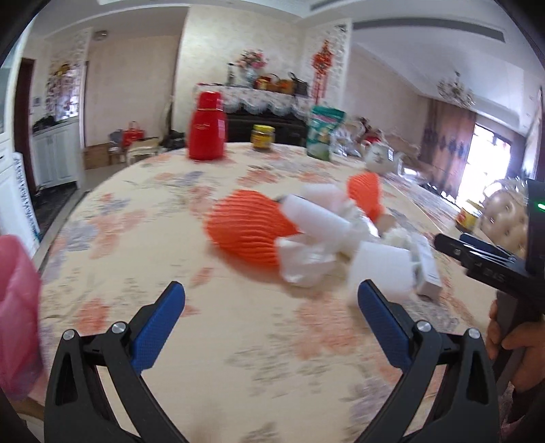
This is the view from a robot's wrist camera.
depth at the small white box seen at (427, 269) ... 9.7 inches
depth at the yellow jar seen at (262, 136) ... 32.4 inches
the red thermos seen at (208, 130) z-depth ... 24.0 inches
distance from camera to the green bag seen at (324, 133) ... 32.7 inches
